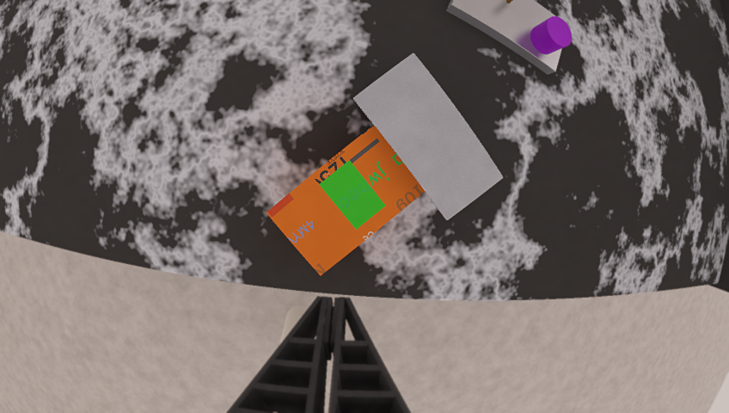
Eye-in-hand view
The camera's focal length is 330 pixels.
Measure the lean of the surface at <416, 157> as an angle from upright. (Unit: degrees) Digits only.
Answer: 80
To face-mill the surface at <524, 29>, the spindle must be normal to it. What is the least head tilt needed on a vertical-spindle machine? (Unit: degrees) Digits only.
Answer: 0
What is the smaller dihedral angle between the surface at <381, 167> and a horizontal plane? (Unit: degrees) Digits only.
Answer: 0
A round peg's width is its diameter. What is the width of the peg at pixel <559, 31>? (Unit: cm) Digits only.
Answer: 3.2
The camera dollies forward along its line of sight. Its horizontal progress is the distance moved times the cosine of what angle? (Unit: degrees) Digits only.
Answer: 81
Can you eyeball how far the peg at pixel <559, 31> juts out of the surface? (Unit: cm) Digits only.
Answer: 3.0
